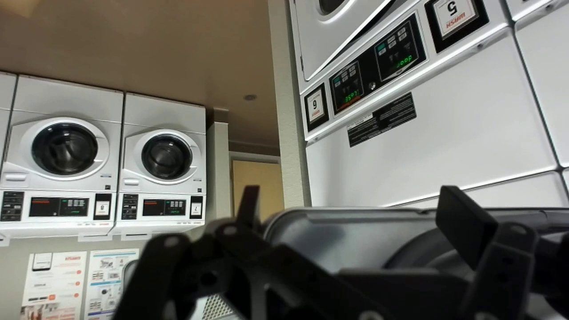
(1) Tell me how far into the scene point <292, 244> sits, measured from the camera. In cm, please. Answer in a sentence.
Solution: The distance from the camera to point <292, 244> is 15 centimeters.
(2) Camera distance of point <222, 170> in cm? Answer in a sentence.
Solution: The camera is separated from point <222, 170> by 340 centimeters.
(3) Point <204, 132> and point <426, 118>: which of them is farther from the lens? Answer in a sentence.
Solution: When point <204, 132> and point <426, 118> are compared by camera distance, the farther is point <204, 132>.
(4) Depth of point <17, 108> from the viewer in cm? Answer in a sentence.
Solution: Looking through the camera, point <17, 108> is about 275 centimeters away.
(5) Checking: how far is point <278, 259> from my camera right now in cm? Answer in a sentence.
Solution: The camera sees point <278, 259> at a depth of 9 centimeters.
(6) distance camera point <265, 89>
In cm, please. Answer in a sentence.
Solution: From where the picture was taken, point <265, 89> is about 317 centimeters away.
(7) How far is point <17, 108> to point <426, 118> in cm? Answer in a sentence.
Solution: A string stretched from point <17, 108> to point <426, 118> would measure 329 centimeters.
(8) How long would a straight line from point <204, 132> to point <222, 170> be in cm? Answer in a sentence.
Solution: From point <204, 132> to point <222, 170> it is 45 centimeters.
